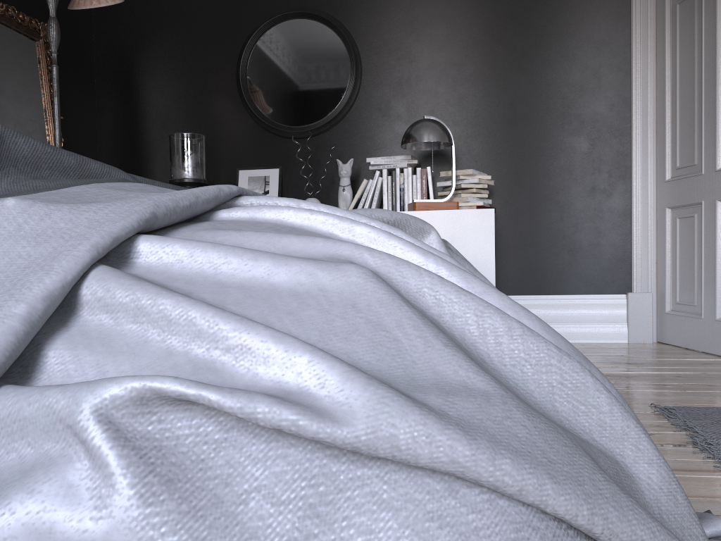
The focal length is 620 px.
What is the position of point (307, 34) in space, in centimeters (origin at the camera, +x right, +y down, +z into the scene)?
(-38, -177, 446)

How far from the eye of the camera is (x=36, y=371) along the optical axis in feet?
1.77

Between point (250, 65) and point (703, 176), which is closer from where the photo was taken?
point (703, 176)

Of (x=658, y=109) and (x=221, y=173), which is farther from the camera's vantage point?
(x=221, y=173)

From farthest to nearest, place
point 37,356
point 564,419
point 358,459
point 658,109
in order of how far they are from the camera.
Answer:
point 658,109 → point 564,419 → point 37,356 → point 358,459

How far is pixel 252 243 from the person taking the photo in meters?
0.71

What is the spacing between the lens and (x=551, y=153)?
14.0 feet

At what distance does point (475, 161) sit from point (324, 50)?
4.37ft

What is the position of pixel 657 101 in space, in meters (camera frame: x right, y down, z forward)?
(1.96, -1.20, 4.13)

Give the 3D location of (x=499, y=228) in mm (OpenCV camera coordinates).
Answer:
(966, -378, 4335)

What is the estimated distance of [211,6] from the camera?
181 inches

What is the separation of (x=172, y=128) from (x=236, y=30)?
86cm

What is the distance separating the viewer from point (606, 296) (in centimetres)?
424

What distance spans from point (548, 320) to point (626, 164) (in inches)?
46.0

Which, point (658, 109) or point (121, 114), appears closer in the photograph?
point (658, 109)

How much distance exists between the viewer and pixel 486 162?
4.33 metres

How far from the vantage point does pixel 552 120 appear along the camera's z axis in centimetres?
425

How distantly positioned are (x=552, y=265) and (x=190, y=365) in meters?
4.05

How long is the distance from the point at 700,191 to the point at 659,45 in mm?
1078

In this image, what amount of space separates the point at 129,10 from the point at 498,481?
509 centimetres

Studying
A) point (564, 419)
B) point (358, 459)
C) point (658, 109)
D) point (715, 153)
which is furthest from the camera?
point (658, 109)

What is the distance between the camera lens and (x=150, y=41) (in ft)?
15.3

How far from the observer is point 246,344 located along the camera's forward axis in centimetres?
52
